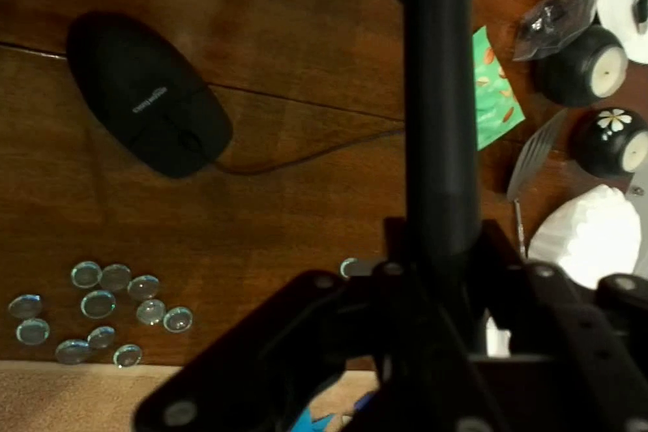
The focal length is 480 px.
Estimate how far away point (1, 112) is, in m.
0.27
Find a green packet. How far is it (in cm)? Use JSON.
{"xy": [500, 115], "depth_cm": 39.4}
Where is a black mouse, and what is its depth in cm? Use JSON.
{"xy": [149, 98], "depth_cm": 26.5}
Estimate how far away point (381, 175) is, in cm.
39.4
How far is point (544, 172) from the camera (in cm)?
48.0
